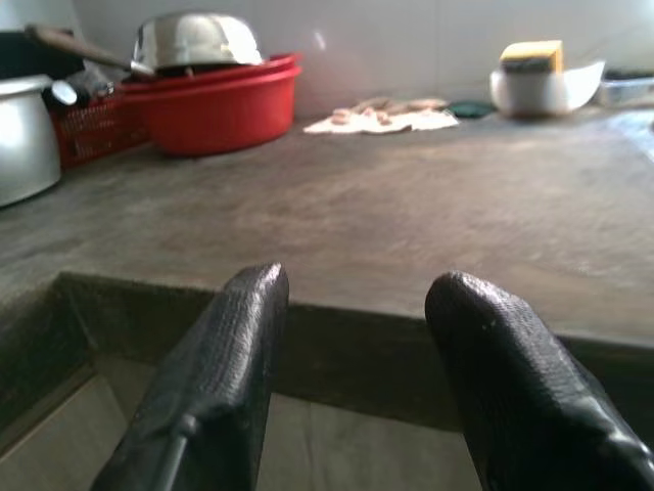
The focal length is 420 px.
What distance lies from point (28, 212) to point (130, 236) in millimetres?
163

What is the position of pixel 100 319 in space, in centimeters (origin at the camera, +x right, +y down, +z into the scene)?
(-16.6, 5.5, 29.5)

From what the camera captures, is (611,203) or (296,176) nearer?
(611,203)

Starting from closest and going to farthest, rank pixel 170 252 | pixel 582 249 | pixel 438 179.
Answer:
1. pixel 582 249
2. pixel 170 252
3. pixel 438 179

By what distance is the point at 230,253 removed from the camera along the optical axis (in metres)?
0.29

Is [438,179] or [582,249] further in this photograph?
[438,179]

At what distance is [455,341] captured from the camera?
0.08 meters

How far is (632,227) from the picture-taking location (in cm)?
27.6

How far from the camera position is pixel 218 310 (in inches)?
2.86

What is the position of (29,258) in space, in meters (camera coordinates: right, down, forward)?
(-0.225, 0.011, 0.305)

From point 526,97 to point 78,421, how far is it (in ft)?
2.00

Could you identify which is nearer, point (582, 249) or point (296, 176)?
point (582, 249)

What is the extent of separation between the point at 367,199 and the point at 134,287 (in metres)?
0.20

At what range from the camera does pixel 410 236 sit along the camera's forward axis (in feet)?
0.95

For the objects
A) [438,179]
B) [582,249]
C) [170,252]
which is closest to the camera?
[582,249]

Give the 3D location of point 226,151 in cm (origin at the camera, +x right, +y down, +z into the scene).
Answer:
(-14.9, -12.9, 58.6)

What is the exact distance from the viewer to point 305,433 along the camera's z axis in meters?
0.30

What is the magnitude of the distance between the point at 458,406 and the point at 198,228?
288mm

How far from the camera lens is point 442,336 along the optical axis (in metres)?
0.09

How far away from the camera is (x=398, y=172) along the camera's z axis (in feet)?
1.42

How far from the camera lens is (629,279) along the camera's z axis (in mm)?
220

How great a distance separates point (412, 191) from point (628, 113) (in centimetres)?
42.0

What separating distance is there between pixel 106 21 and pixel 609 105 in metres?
0.92
